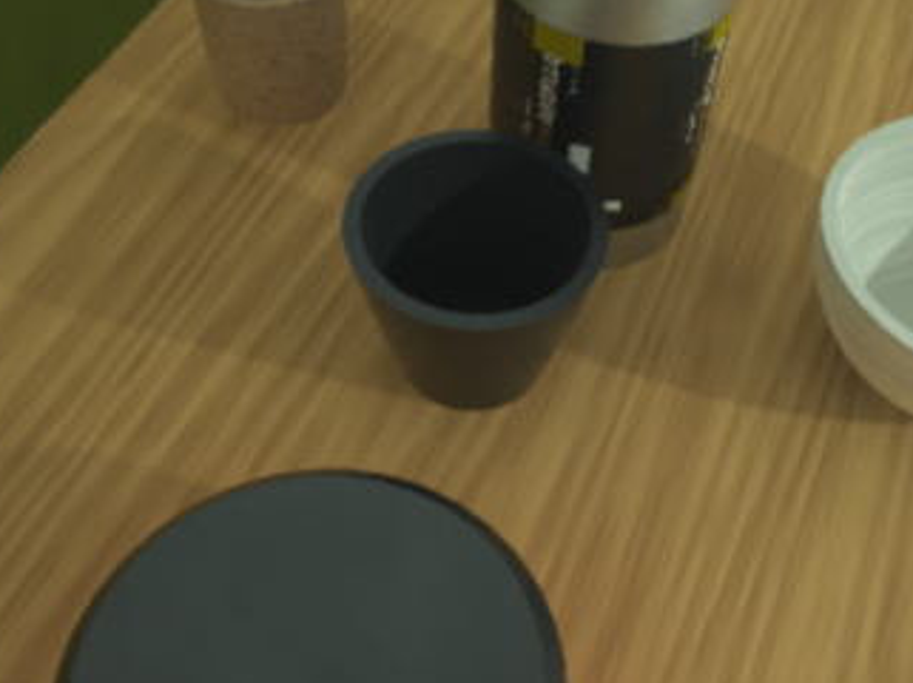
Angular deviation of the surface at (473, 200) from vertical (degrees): 12
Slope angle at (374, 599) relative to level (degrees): 0
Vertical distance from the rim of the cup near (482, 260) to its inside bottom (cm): 4
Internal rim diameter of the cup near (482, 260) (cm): 5
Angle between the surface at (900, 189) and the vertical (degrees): 22
